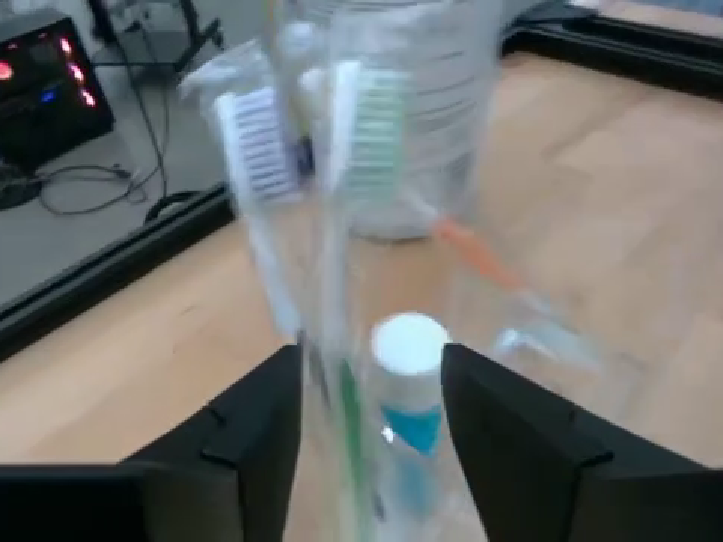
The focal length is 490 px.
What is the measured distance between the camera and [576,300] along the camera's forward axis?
0.893ft

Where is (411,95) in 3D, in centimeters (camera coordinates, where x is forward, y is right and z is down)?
(23.7, 2.4, -8.4)

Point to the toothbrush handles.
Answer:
(329,301)

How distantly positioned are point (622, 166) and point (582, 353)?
6.83 inches

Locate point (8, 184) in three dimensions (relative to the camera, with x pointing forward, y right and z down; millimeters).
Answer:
(1839, -1415, -348)

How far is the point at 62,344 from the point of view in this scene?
26.0 centimetres

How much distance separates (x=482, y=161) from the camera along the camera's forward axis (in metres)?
0.37

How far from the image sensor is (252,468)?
0.208 ft

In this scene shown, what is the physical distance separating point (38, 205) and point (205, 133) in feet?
2.40

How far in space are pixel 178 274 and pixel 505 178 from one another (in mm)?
231

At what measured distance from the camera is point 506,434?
77 mm

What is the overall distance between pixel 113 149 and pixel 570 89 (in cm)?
206.7

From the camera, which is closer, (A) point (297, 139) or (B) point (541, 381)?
(A) point (297, 139)

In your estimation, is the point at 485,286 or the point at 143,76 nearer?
the point at 485,286

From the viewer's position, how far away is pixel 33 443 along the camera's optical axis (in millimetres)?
220

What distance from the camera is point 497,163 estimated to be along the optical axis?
364 millimetres

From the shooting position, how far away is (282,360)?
9.4cm

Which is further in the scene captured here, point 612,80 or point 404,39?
point 612,80
